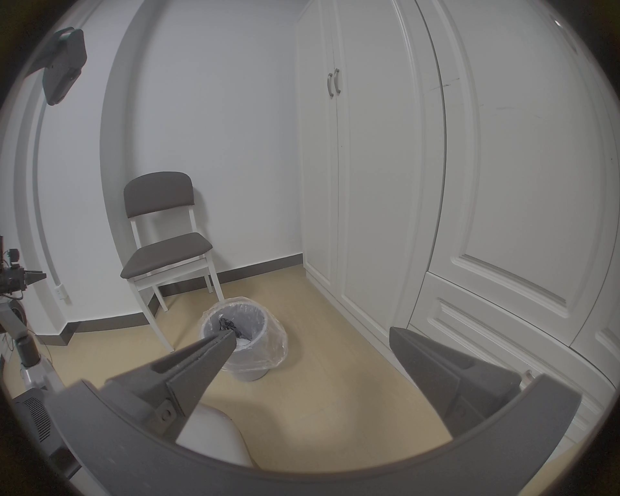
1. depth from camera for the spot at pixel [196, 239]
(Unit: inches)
Approximately 27.6 in.
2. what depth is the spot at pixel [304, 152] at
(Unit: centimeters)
81.6 cm or so.
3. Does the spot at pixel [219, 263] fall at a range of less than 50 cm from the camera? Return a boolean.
false
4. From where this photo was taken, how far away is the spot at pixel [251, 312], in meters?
I'd estimate 0.586 m.
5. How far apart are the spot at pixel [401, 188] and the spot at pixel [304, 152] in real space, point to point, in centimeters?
Best guess: 61.6 cm.
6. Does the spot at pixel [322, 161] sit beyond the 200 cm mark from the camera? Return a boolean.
false
